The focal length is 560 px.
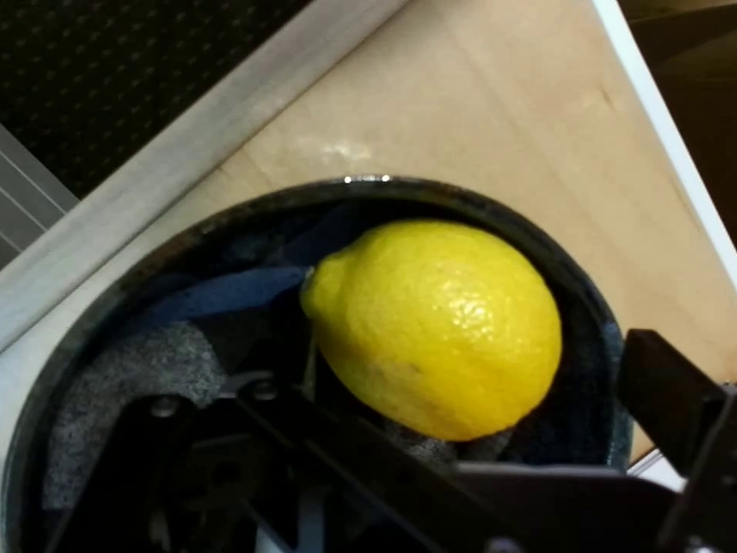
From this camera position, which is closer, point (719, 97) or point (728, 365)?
point (728, 365)

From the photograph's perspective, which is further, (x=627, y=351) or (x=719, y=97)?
(x=719, y=97)

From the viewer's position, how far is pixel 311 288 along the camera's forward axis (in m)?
0.17

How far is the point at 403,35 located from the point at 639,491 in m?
0.16

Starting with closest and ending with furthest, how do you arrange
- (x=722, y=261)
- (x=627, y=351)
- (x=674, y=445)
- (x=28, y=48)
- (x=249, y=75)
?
(x=674, y=445)
(x=627, y=351)
(x=249, y=75)
(x=722, y=261)
(x=28, y=48)

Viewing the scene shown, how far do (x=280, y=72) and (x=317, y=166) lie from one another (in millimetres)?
33

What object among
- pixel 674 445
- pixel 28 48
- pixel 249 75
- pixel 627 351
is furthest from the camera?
pixel 28 48

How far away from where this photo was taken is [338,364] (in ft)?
0.54

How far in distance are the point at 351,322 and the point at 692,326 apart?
18.2 cm

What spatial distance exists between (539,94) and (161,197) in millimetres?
139

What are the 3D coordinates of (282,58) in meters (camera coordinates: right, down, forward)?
(-0.029, -0.072, 0.187)

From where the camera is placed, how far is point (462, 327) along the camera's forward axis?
0.475 ft

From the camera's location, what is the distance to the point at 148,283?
5.69 inches

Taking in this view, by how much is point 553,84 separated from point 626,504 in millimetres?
160

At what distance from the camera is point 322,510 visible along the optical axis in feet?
0.32

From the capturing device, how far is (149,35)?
79.9 cm

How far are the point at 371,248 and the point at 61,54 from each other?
814 mm

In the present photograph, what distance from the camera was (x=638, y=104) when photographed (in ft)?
0.70

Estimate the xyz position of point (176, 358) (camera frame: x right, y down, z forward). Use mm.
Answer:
(-58, 25, 170)

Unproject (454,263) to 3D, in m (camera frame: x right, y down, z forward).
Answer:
(0.022, -0.003, 0.147)

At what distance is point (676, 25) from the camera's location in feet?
1.44

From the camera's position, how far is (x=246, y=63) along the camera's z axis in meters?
0.18

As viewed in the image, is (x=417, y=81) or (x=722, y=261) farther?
(x=722, y=261)
